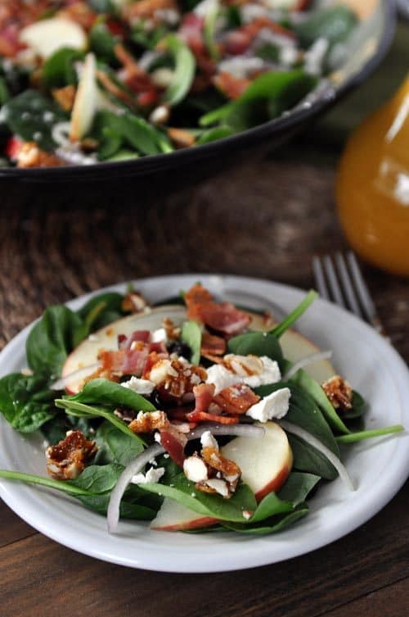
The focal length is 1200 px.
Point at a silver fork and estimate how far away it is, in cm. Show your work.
Location: (345, 286)
Edges: (317, 256), (384, 335)
Apparent size = sqrt((384 - 317)^2 + (335 - 256)^2) = 104 px
Real size ≈ 5.4 cm
Distance from the camera = focal length * real size / apparent size = 1200 * 5.4 / 104 = 62.3 cm
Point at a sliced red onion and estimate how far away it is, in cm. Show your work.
Location: (158, 451)
Edges: (110, 495), (259, 426)
Apparent size = sqrt((259 - 110)^2 + (495 - 426)^2) = 164 px
Real size ≈ 6.2 cm
Distance from the camera = focal length * real size / apparent size = 1200 * 6.2 / 164 = 45.4 cm
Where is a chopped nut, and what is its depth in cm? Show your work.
Location: (69, 455)
Edges: (50, 474), (87, 439)
Apparent size = sqrt((87 - 50)^2 + (474 - 439)^2) = 51 px
Real size ≈ 2.0 cm
Distance from the camera = focal length * real size / apparent size = 1200 * 2.0 / 51 = 47.1 cm
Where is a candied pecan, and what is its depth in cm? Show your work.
Location: (175, 376)
Edges: (144, 376), (205, 377)
Apparent size = sqrt((205 - 144)^2 + (377 - 376)^2) = 61 px
Real size ≈ 2.4 cm
Distance from the camera = focal length * real size / apparent size = 1200 * 2.4 / 61 = 47.2 cm
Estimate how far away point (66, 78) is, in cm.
63.9
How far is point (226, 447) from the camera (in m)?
0.464
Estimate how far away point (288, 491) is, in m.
0.458
